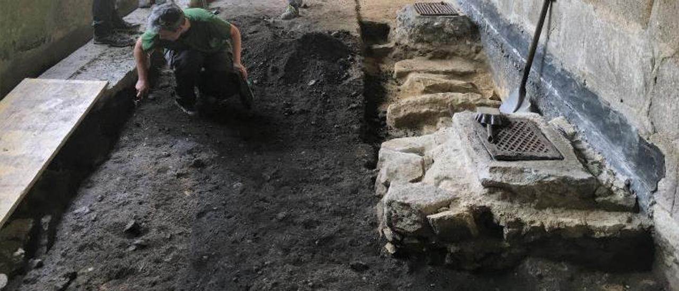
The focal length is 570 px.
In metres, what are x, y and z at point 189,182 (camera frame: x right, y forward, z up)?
(-0.87, 3.29, -0.21)

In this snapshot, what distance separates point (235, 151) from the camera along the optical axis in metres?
3.67

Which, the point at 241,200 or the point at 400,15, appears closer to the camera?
the point at 241,200

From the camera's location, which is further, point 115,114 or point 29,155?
point 115,114

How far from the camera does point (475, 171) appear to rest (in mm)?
2740

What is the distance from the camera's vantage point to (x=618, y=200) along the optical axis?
2543 mm

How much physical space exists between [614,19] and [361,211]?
160 centimetres

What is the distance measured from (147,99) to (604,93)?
3181 mm

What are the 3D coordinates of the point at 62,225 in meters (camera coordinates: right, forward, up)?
(-1.42, 2.92, -0.41)

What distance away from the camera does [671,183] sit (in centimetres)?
231

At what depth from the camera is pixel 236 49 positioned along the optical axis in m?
4.07

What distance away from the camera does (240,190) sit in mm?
3209

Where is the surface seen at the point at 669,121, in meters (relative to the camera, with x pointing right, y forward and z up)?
(1.36, 2.33, 0.10)

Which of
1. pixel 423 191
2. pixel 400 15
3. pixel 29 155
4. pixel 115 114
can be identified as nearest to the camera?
pixel 423 191

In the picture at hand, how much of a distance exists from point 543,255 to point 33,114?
3219 mm

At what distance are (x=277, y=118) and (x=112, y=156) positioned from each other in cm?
117

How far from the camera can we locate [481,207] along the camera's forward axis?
2.54 metres

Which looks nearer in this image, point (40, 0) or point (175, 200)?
point (175, 200)

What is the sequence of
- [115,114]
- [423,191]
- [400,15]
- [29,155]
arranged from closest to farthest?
[423,191] → [29,155] → [115,114] → [400,15]

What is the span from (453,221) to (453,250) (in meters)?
0.14

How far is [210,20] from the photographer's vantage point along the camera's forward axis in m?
4.04

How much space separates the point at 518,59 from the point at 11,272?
138 inches

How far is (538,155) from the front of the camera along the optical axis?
2752 millimetres
